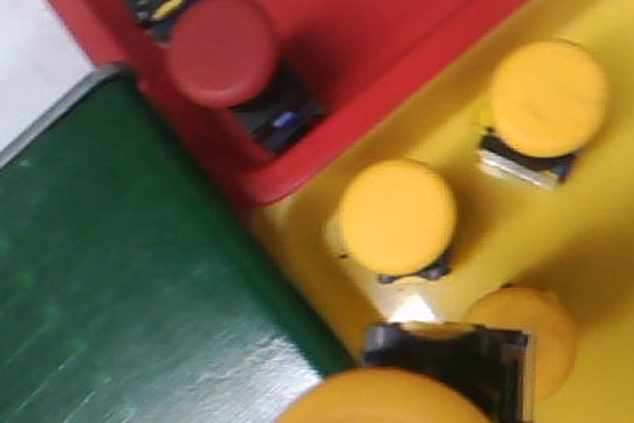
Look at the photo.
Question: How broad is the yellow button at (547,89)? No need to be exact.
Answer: roughly 37 mm

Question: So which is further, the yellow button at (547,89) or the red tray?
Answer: the red tray

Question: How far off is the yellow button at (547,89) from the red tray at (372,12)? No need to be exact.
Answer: roughly 111 mm

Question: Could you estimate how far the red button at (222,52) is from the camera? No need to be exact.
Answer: roughly 265 mm

